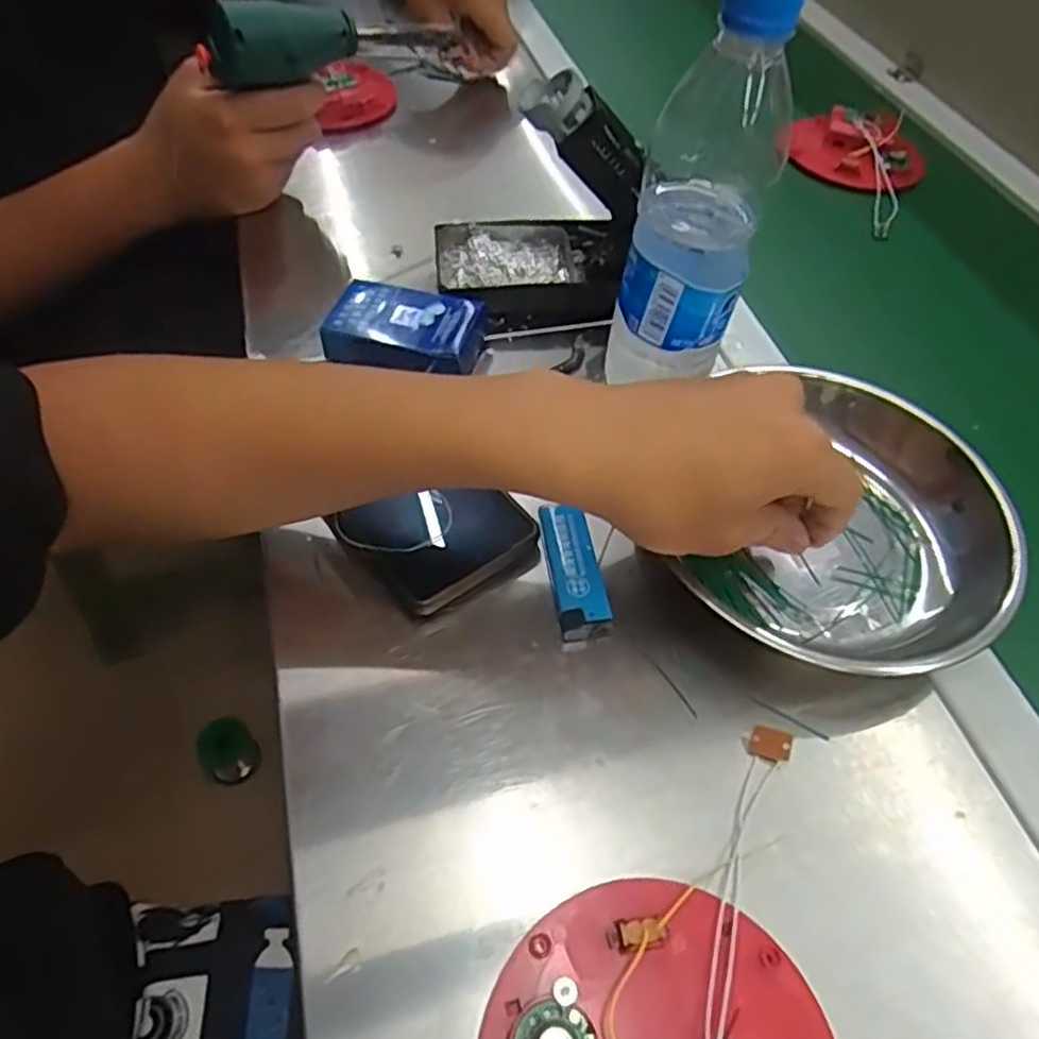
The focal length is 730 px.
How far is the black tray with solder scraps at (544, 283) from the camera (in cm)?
49.5
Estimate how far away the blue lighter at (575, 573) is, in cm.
36.3
